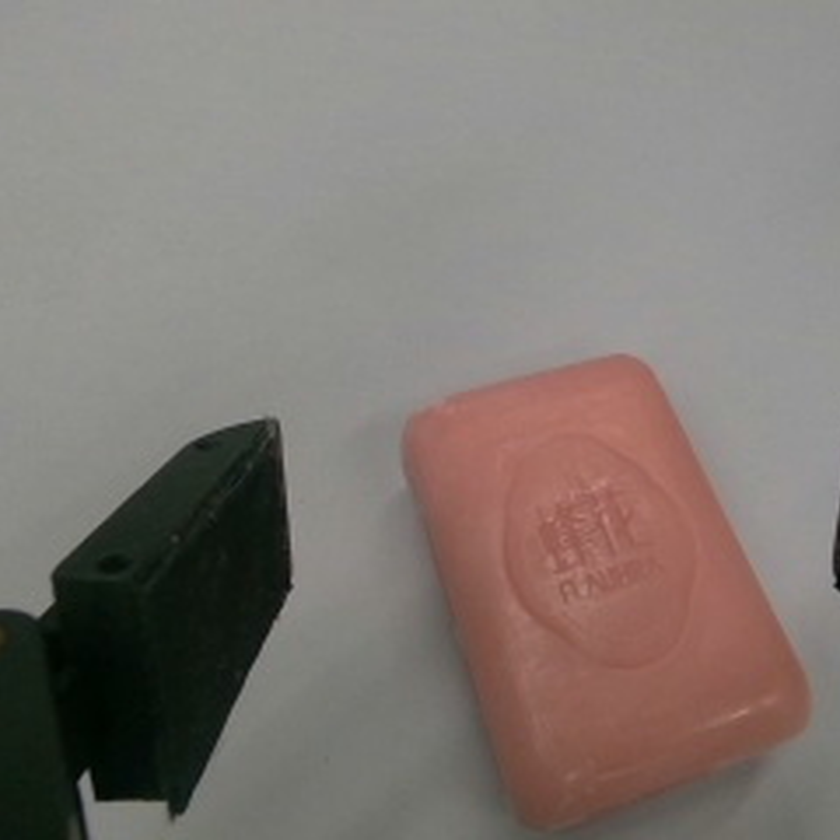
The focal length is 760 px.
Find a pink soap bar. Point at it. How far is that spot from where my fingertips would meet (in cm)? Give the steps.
Where the fingertips would meet: pixel (548, 470), depth ≈ 11.4 cm
Pink soap bar: pixel (638, 687), depth ≈ 12.0 cm
Forward = object depth - fingertip depth = 12.0 - 11.4 = 0.6 cm
Right of the fingertips ≈ 1.5 cm
Down from the fingertips ≈ 3.5 cm
Distance = √(forward² + right² + down²) = √(0.6² + 1.5² + 3.5²) = 3.9 cm
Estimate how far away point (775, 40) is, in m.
0.24
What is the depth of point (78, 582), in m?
0.06
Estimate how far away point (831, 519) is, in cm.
16.4
